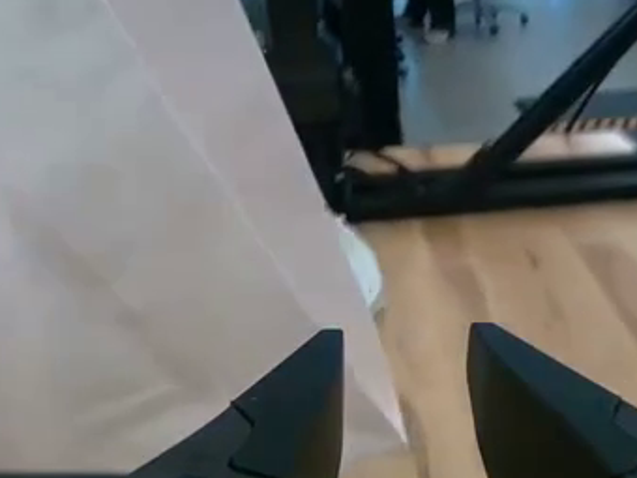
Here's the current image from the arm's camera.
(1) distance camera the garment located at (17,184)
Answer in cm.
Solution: 13.4
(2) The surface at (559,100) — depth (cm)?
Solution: 53.3
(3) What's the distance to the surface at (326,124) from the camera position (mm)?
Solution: 517
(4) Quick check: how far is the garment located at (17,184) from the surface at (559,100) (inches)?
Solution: 19.7
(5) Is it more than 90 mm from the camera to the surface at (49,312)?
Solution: yep
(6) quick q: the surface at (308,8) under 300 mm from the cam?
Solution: nope
